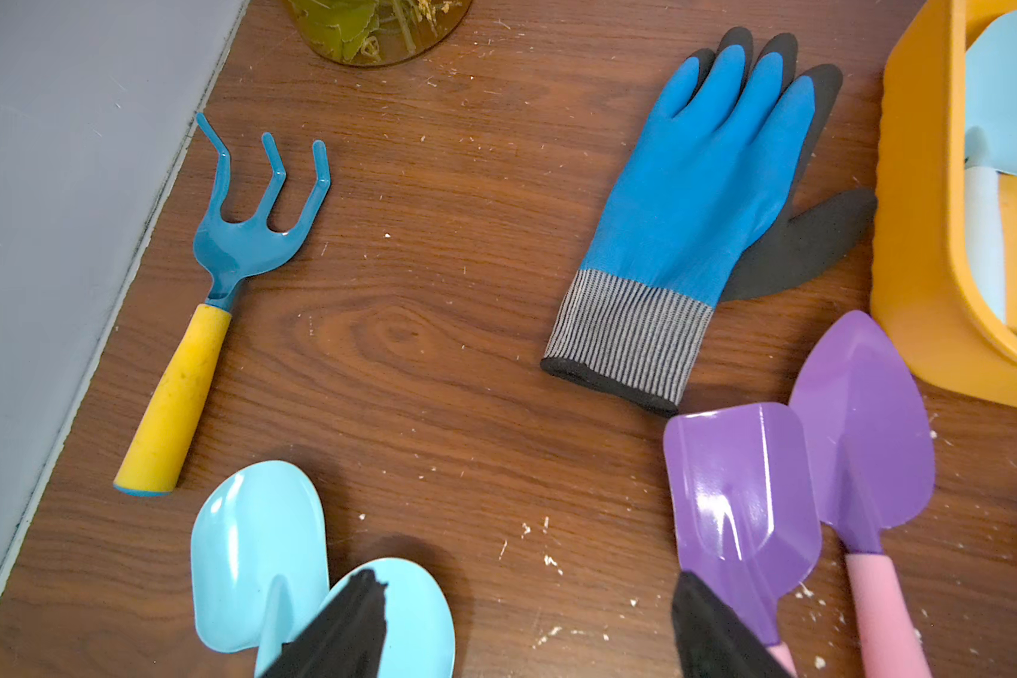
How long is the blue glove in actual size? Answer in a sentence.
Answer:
At full length, the blue glove measures close to 23.9 cm.
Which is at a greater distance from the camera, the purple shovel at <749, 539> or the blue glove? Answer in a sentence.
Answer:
As for the purple shovel at <749, 539> and the blue glove, the farther away is the blue glove.
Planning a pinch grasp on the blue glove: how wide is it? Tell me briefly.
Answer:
The breadth of the blue glove is about 8.3 cm.
